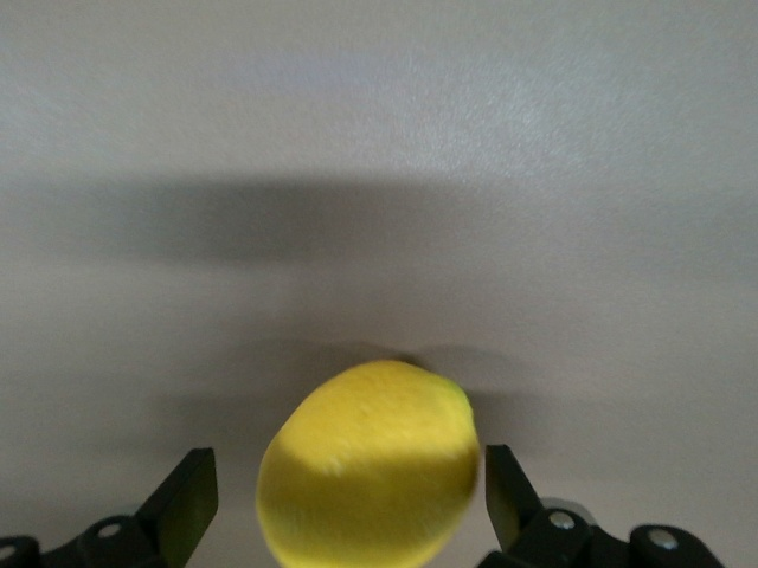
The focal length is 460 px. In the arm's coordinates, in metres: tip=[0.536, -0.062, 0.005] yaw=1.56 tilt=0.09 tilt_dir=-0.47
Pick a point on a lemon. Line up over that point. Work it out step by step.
Lemon: at (367, 478)
Going straight down, the gripper lands at: (351, 452)
Offset right in the image: about 0.009 m
Offset up in the image: about 0.016 m (measured in the arm's xy plane; from this camera angle, the point appears below the landing spot)
Image right, in the arm's axes = (cos(yaw), sin(yaw)) = (cos(1.56), sin(1.56)) = (0.011, 1.000)
Image up, in the arm's axes = (-sin(yaw), cos(yaw)) = (-1.000, 0.011)
Move = offset right * image right + offset up * image up = 0.009 * (0.011, 1.000) + 0.016 * (-1.000, 0.011) = (-0.016, 0.009) m
Goal = tip + move = (0.536, -0.062) + (-0.016, 0.009) = (0.520, -0.053) m
Length of the move = sqrt((-0.016)^2 + 0.009^2) = 0.018 m
Lined up before the move (within 0.02 m)? 0.018 < 0.02, so yes
